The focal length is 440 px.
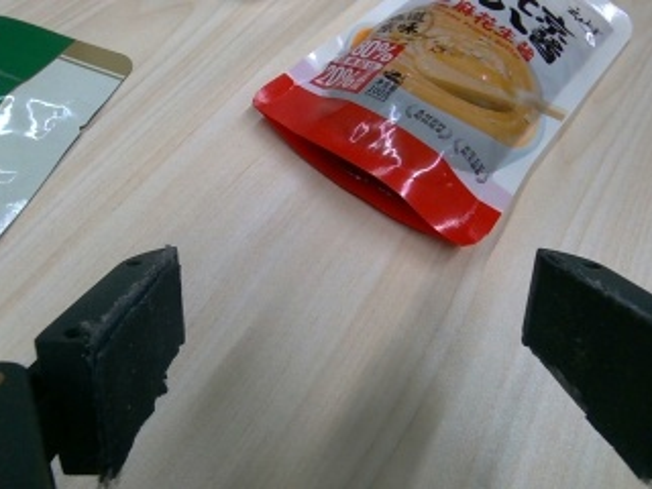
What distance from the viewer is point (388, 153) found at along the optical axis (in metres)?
0.14

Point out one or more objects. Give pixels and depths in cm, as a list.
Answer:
- spouted pouch (443, 113): 14.7 cm

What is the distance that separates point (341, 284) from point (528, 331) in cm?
5.7

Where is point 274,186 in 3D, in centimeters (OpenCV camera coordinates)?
(-1.8, -2.0, 15.1)

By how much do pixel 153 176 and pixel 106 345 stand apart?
96 millimetres

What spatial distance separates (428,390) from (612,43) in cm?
18.0

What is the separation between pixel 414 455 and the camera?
0.381ft

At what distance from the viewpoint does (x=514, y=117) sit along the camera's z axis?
15.7 cm

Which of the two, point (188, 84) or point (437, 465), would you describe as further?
point (188, 84)

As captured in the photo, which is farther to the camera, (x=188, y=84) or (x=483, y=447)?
(x=188, y=84)

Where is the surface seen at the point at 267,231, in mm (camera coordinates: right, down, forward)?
(-19, -4, 143)

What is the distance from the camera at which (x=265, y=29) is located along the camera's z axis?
18.7 centimetres

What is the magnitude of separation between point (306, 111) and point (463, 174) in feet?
0.19

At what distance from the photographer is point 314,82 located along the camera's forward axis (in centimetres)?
16.3

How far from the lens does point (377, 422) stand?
0.391ft

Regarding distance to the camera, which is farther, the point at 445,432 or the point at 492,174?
the point at 492,174

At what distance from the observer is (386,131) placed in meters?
0.14

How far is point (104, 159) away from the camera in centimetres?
15.0
